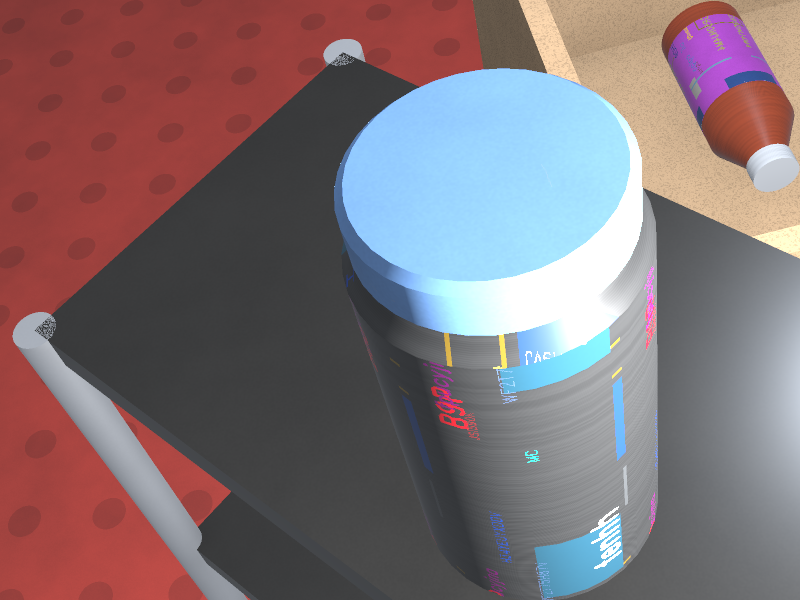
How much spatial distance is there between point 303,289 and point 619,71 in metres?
0.56

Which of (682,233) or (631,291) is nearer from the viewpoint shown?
(631,291)

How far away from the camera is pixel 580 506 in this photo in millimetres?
256

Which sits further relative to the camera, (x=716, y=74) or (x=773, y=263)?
(x=716, y=74)

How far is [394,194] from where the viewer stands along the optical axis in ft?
0.70

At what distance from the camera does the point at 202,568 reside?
513 mm

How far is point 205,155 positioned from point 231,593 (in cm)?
44.2

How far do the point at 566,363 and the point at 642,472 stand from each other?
2.60 inches

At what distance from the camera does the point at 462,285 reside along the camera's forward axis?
0.20m

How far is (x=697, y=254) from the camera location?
355mm

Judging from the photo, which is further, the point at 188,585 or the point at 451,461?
the point at 188,585

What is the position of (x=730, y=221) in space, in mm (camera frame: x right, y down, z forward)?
(217, -51, 770)

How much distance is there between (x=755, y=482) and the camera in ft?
1.01

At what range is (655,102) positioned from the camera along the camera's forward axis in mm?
847

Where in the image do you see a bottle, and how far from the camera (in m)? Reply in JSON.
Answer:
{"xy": [732, 92], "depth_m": 0.763}

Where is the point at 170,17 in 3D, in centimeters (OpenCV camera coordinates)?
(-19.8, -24.4, 101.5)

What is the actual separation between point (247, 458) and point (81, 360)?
7.1 cm

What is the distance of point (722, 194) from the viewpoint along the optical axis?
0.79m
